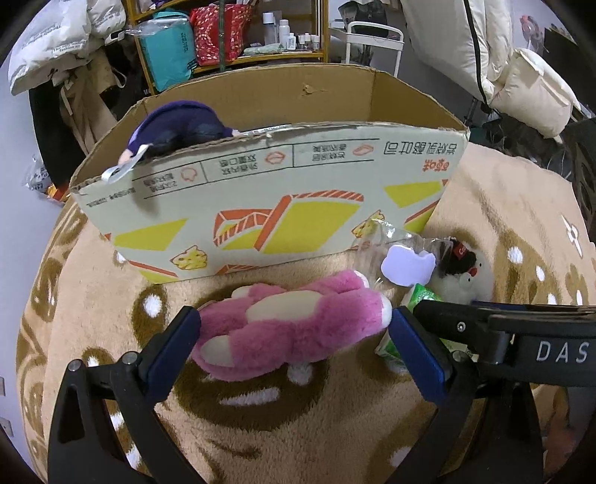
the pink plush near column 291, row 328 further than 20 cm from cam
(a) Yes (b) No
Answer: (b) No
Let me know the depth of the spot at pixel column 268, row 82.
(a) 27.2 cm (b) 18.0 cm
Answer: (b) 18.0 cm
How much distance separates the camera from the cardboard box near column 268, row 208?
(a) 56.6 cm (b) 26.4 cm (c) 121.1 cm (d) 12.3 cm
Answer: (d) 12.3 cm
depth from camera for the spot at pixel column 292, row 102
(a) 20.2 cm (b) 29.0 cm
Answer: (a) 20.2 cm
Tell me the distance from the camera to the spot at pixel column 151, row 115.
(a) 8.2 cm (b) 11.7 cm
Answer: (a) 8.2 cm
